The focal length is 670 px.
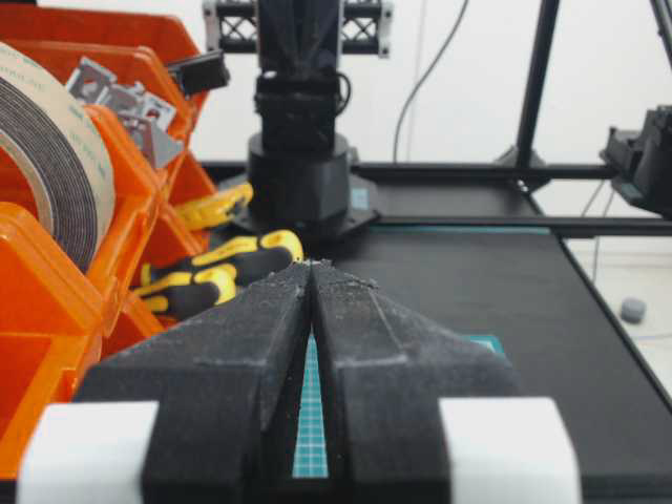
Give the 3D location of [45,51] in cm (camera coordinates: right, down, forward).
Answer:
(-16.3, -11.5, 39.0)

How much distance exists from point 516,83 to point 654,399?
195.2 cm

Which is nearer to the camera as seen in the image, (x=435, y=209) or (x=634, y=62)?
(x=435, y=209)

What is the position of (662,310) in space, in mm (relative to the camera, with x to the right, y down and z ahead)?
(1417, 262, 2785)

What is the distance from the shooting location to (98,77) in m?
0.350

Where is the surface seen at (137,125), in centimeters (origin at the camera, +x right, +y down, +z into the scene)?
(-9.3, -6.1, 33.3)

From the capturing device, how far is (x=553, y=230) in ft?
3.039

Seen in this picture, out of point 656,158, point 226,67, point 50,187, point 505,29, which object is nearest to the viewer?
point 50,187

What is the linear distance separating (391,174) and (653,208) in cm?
39.5

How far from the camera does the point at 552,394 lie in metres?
0.625

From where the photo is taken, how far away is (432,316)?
28.48 inches

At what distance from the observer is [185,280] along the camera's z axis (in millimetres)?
395

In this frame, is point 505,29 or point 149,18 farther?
point 505,29

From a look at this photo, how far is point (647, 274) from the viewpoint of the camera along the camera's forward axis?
303.6 centimetres

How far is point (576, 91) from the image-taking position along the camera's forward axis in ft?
7.863

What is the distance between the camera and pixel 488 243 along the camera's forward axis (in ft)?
2.867

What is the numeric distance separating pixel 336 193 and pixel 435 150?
1699 millimetres

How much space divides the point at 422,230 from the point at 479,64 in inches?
64.00

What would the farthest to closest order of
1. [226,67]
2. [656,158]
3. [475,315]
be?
[656,158]
[475,315]
[226,67]

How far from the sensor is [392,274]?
0.795 metres

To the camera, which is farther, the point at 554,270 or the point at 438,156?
the point at 438,156

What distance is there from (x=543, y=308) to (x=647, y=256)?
8.335ft

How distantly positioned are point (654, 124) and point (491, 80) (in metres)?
1.456
